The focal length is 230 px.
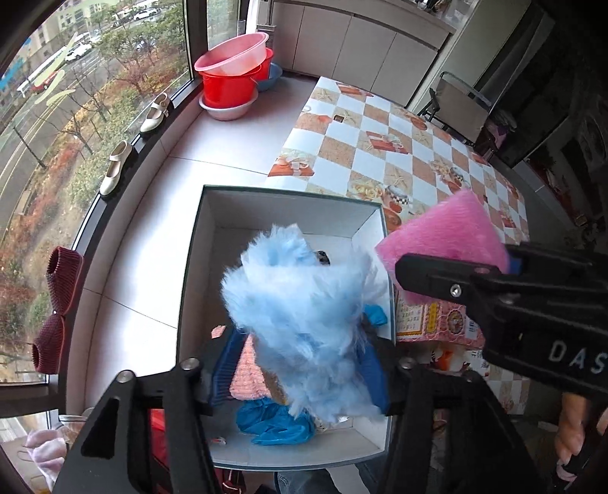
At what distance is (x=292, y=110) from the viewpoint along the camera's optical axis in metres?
1.179

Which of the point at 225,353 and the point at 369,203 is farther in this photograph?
the point at 369,203

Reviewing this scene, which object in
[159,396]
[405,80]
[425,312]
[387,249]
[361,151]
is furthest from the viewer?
[405,80]

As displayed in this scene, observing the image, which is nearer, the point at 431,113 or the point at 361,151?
the point at 361,151

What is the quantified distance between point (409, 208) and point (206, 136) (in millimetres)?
1082

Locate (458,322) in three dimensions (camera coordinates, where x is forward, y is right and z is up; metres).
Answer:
(0.168, 0.144, -0.056)

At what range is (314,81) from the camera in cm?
131.4

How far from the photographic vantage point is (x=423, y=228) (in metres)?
0.092

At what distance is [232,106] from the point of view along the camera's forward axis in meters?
0.998

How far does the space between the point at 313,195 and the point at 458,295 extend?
191mm

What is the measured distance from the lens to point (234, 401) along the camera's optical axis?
0.239 meters

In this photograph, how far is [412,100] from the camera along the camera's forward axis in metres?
1.214

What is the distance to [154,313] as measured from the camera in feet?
2.431

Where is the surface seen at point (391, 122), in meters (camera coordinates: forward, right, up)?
(0.457, 0.222, 0.329)

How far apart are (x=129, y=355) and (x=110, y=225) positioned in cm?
51.4

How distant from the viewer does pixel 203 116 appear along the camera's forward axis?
106.3cm

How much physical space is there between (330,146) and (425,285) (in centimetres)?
37.3
